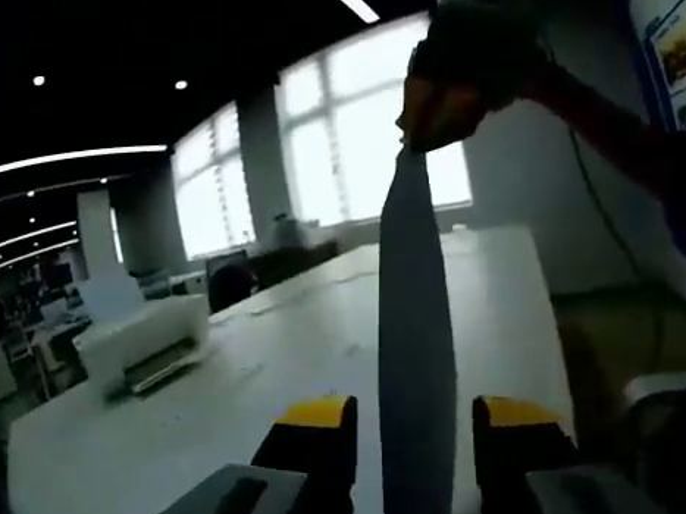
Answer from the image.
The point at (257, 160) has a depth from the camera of 323.4cm.
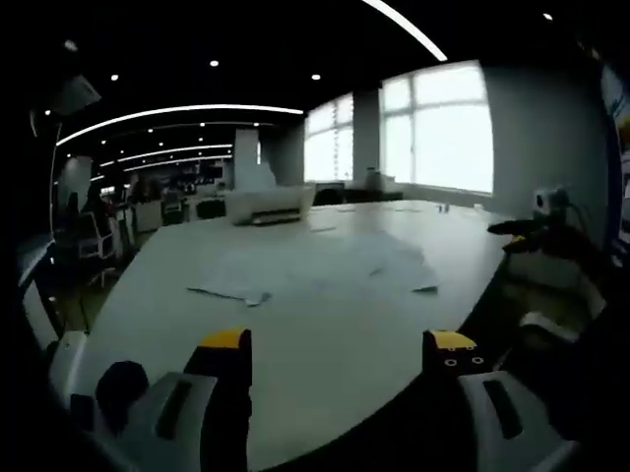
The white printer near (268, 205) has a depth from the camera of 93.2cm.
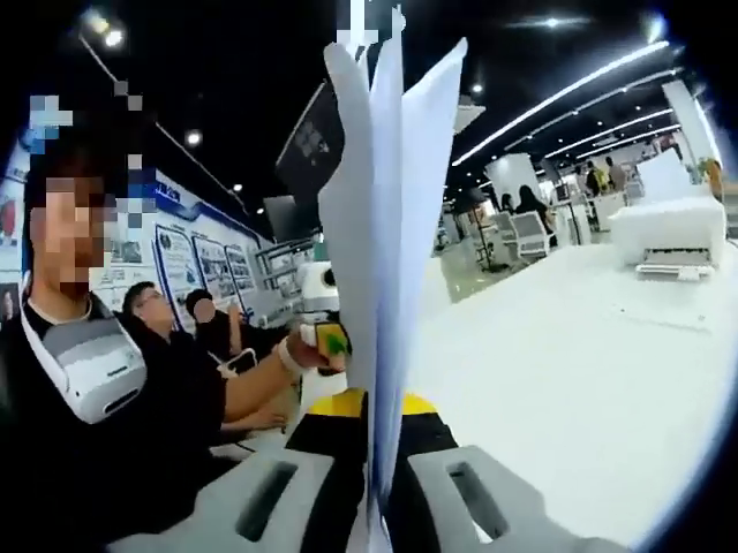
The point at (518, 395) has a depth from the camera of 25.1cm.
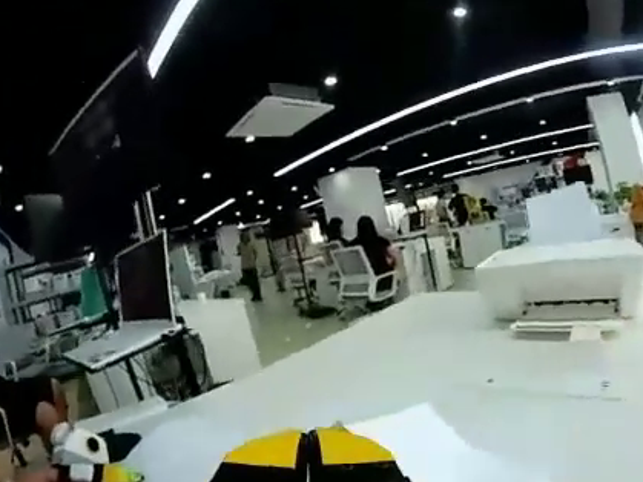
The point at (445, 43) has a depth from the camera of 277.8cm.
